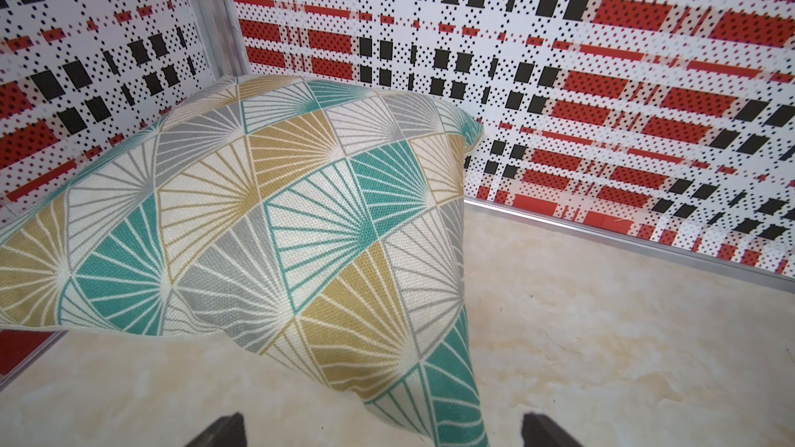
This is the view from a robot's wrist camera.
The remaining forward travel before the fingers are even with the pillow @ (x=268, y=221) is 0.122 metres.
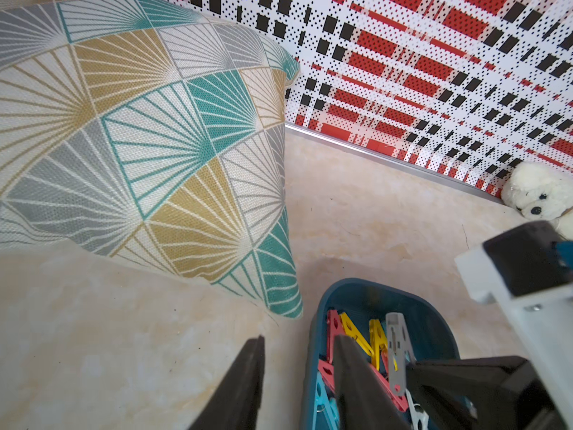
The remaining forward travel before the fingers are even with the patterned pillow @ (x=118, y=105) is 0.130 metres.
